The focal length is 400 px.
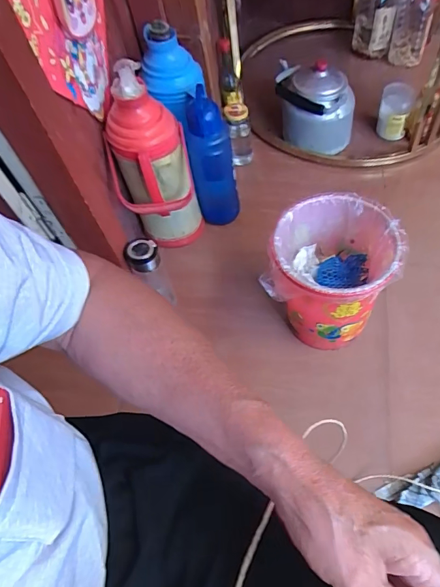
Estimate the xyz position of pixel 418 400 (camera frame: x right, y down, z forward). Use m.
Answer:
(0.446, 0.243, 0.794)

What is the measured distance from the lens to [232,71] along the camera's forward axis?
4.310 ft

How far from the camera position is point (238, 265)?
110.6 cm

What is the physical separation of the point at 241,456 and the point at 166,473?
0.12m

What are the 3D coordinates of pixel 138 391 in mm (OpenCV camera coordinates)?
(-57, 81, 318)

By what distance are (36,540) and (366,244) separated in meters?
0.79

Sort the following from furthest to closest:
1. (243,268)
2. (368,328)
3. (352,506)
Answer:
(243,268) > (368,328) > (352,506)

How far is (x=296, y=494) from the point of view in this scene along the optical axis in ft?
0.76

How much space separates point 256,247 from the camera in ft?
3.74

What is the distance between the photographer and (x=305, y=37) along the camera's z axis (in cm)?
168.7

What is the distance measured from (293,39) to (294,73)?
517 millimetres

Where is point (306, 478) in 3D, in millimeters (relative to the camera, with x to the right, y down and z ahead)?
(57, 121, 235)

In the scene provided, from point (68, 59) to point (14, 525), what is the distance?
2.693 ft

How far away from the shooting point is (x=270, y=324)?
985mm

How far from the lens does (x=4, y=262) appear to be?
0.28m

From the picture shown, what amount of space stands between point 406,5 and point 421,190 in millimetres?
657

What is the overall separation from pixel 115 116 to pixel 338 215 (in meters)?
0.49

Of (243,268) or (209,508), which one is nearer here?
(209,508)

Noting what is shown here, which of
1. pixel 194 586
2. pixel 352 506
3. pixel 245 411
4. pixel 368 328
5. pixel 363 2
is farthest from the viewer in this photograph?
pixel 363 2

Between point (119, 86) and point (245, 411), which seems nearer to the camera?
point (245, 411)

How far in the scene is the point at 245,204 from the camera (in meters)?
1.25

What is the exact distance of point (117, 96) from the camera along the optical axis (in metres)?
0.91

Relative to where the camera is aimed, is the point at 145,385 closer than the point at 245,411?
No
